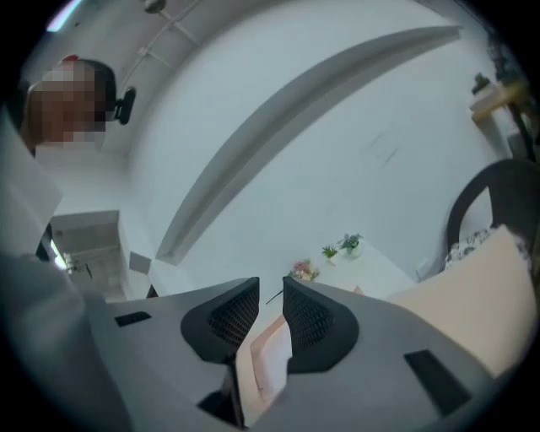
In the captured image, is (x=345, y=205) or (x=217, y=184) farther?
(x=217, y=184)

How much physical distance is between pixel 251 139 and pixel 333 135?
1.339ft

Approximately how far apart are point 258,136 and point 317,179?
1.265 feet

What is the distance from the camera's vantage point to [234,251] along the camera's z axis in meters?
0.731

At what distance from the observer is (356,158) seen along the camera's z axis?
47.8 centimetres

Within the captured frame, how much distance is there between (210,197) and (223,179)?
0.147 meters

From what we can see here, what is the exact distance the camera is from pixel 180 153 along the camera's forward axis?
65.0 cm

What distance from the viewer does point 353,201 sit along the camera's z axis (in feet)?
1.636

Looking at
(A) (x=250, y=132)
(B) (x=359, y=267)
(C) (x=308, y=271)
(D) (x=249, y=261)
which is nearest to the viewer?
(B) (x=359, y=267)

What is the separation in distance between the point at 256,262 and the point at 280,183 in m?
0.444

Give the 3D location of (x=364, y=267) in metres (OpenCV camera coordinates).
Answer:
(0.307, 0.173, 0.345)

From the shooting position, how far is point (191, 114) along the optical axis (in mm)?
624

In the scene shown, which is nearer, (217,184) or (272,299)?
(272,299)

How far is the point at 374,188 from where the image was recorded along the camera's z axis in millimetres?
462

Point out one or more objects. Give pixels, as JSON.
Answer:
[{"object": "folder", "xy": [485, 288]}]

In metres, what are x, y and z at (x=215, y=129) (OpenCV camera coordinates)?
(-0.278, -0.435, 0.548)

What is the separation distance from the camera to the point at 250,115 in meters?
0.476

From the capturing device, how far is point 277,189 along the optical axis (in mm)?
615
